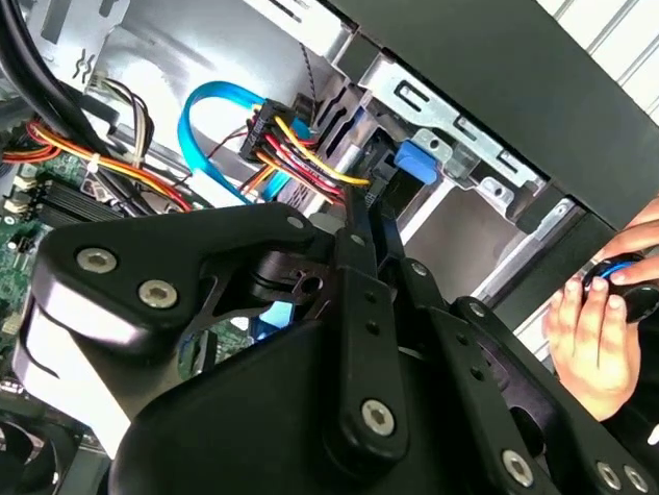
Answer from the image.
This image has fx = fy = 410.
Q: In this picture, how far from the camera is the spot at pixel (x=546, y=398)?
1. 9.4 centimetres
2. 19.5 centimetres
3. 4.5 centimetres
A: 1.
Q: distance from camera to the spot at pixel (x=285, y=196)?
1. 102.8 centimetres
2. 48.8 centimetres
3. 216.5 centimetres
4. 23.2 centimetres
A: 4.
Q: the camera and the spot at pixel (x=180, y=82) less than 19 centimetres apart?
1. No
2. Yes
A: 1.
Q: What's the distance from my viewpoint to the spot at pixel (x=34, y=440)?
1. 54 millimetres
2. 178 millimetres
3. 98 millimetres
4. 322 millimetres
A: 4.
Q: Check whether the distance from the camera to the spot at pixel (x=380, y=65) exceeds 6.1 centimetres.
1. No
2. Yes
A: 2.
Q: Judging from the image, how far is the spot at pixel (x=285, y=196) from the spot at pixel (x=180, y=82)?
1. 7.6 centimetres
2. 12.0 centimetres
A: 2.
